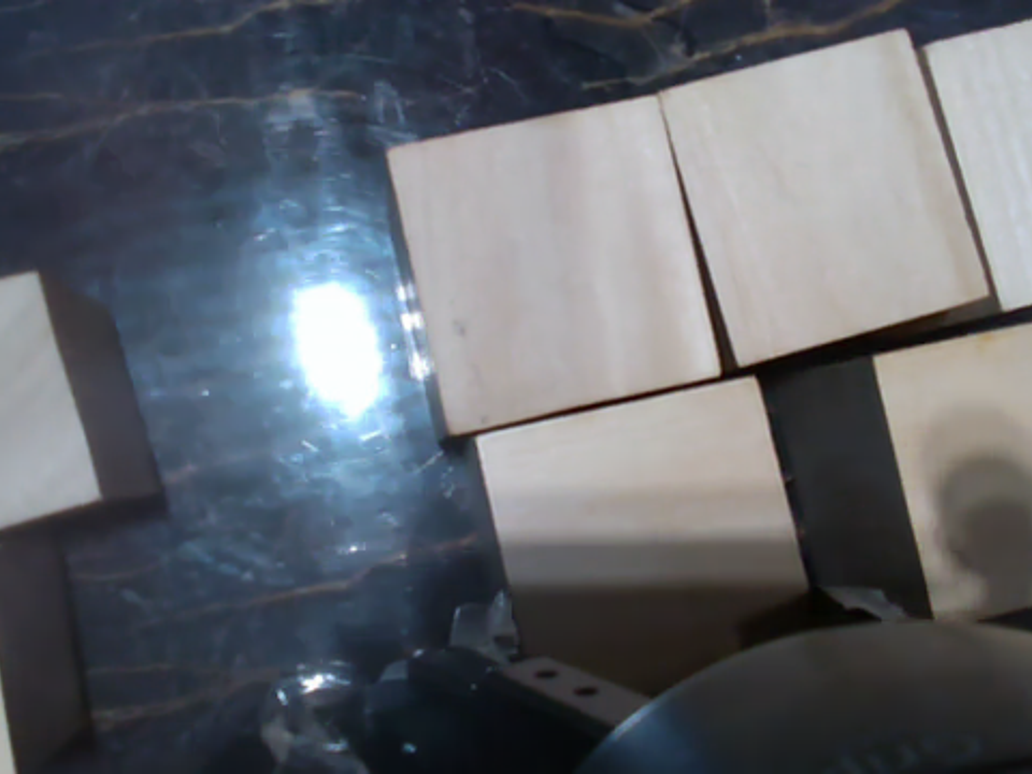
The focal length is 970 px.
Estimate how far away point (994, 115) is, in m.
0.21
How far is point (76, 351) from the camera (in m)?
0.21
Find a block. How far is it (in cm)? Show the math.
Position in the image: (813, 164)
Endpoints: (786, 58), (862, 332)
Span in the image = √((862 − 786)² + (332 − 58)²) = 284 px
True span ≈ 6.0 cm
Distance from the camera = focal length × true span ÷ span in the image = 970 × 6.0 ÷ 284 = 20.5 cm
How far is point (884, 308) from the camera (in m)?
0.20
